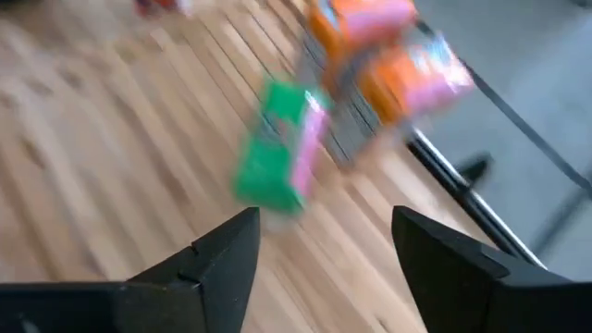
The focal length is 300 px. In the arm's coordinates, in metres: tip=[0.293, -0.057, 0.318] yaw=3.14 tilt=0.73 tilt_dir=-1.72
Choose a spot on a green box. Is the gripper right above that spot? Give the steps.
Green box: pixel (277, 157)
Going straight down, the gripper lands at: (275, 264)
Gap right in the image ~ -0.016 m
Gap up in the image ~ 0.042 m
Image right, in the arm's axes = (cos(yaw), sin(yaw)) = (cos(3.14), sin(3.14)) = (-1.000, 0.002)
Image up, in the arm's axes = (-sin(yaw), cos(yaw)) = (-0.002, -1.000)
Move = gap right * image right + gap up * image up = -0.016 * (-1.000, 0.002) + 0.042 * (-0.002, -1.000) = (0.016, -0.042) m
Target = tip + move = (0.293, -0.057) + (0.016, -0.042) = (0.309, -0.099) m
Length of the move = sqrt(0.016**2 + (-0.042)**2) = 0.045 m
Lined up (within 0.02 m)? 0.045 >= 0.02, so no
